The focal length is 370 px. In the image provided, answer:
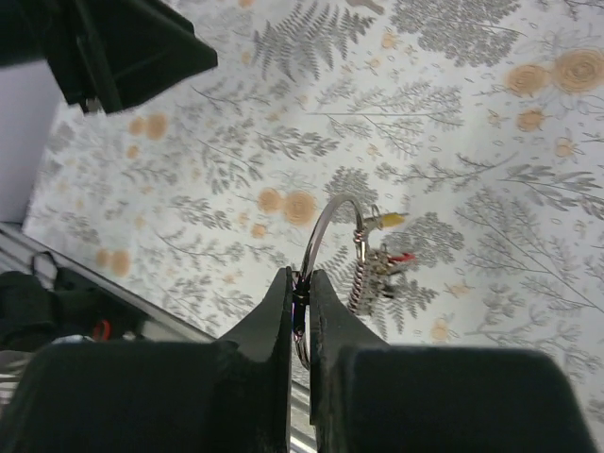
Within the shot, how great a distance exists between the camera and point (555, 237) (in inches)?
12.32

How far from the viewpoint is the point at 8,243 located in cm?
64.8

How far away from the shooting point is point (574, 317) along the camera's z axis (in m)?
0.302

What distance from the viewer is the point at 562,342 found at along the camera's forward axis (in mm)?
304

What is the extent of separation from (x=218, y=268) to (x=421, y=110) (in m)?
0.292

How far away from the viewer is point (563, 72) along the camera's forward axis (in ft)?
1.055

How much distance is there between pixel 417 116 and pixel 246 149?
204 mm

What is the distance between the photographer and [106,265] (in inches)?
21.25

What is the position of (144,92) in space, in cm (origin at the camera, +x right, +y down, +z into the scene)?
(-10.2, -8.8, 23.2)

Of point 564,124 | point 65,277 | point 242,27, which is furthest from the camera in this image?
point 65,277

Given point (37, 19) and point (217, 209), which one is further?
point (217, 209)

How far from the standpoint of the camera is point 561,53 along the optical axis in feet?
1.063

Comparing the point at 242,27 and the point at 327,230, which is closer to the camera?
the point at 327,230

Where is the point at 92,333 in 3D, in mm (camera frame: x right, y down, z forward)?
(-304, 146, 521)

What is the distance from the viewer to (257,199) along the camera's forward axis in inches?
17.38

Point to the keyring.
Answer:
(314, 234)

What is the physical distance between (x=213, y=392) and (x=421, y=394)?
0.059 ft

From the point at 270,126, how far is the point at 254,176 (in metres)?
0.063
